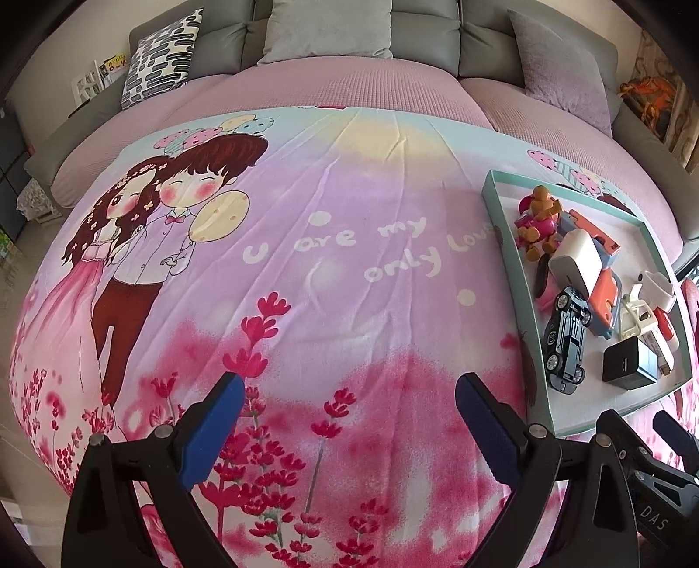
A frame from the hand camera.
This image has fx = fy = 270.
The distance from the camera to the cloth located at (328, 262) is 20 centimetres.
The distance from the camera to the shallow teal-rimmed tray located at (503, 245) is 19 centimetres.
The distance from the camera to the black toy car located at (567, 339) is 13 centimetres.
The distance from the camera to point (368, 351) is 17 centimetres.
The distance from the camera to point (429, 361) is 16 centimetres.
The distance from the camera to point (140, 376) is 15 centimetres.
